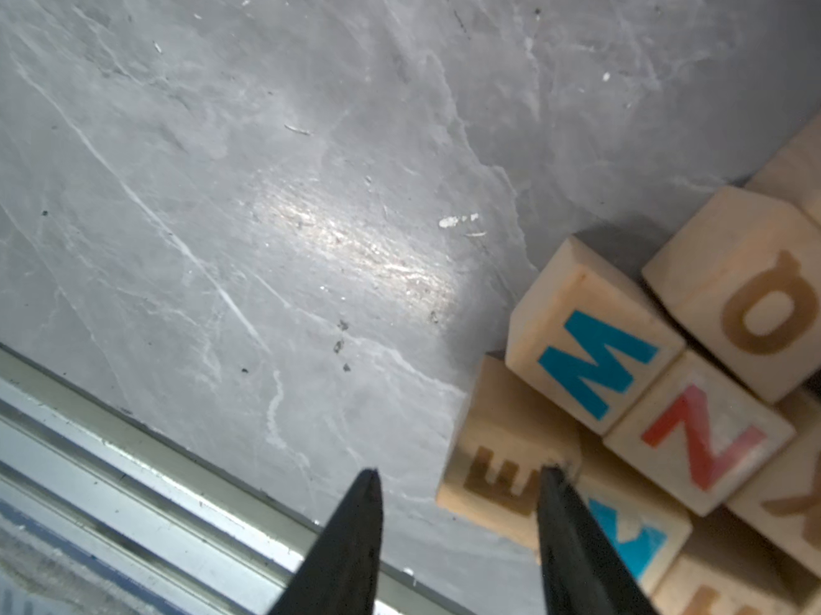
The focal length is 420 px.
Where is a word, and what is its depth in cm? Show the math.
Position in the image: (572, 371)
Edges: (567, 390), (617, 329)
Apparent size = sqrt((617 - 567)**2 + (390 - 329)**2) = 79 px
Real size ~ 1.8 cm
Depth = focal length * real size / apparent size = 420 * 1.8 / 79 = 9.6 cm
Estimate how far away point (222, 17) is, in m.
0.119
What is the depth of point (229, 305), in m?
0.142
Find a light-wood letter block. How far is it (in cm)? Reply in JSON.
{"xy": [749, 275], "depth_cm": 8.3}
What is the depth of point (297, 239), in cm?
13.1
